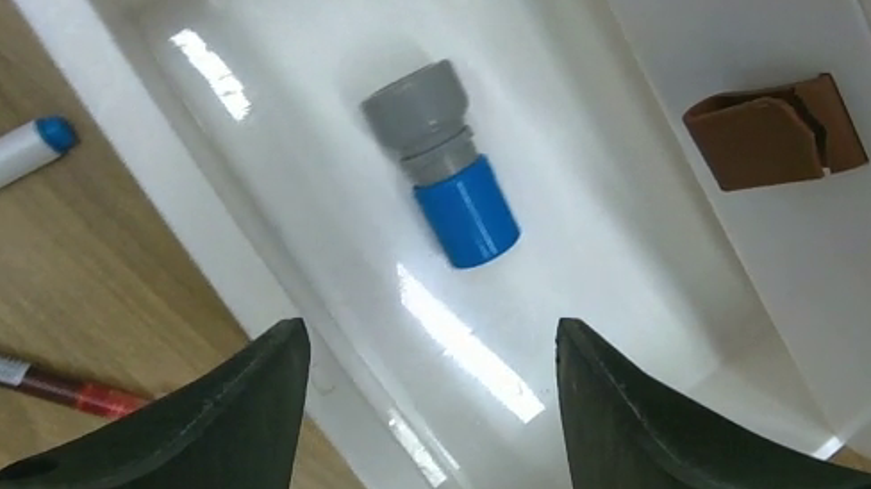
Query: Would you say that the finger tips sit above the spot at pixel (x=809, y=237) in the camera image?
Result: No
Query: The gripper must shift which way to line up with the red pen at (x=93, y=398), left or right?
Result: Left
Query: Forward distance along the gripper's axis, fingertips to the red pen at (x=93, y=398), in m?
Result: Around 0.029 m
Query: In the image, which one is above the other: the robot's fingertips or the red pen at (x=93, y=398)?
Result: The robot's fingertips
